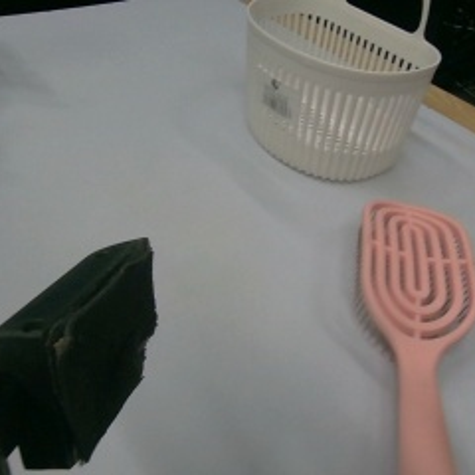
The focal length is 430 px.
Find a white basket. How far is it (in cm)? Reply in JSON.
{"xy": [341, 72], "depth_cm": 28.8}
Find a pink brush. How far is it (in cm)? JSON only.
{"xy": [420, 285], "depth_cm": 25.6}
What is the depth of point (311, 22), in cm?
39.4
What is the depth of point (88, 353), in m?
0.066
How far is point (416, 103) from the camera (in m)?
0.332
